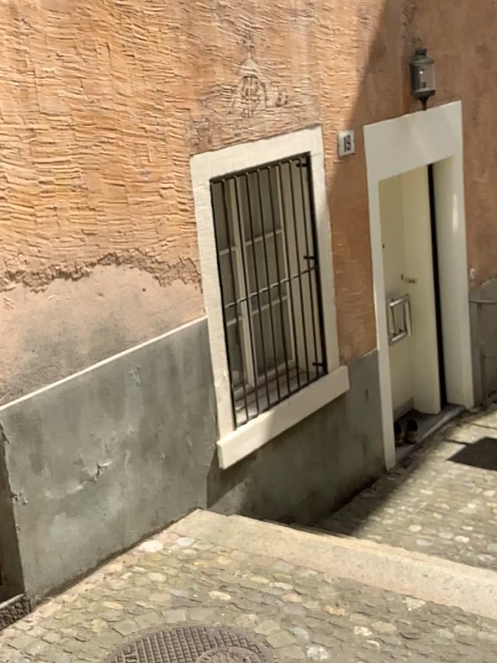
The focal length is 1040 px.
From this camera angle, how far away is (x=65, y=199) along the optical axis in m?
4.69

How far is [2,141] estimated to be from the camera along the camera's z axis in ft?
14.2

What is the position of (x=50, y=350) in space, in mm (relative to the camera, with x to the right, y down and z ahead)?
(-903, 89, 4712)

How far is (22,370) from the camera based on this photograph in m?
4.56

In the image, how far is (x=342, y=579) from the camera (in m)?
4.76

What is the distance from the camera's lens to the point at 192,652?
4245mm

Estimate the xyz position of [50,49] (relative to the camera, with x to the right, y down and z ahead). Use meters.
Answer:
(-0.88, -1.25, 4.52)

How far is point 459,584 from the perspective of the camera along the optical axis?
4646 mm

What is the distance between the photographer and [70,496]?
4889mm

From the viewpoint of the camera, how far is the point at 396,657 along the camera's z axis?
13.6 ft

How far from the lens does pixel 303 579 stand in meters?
4.79
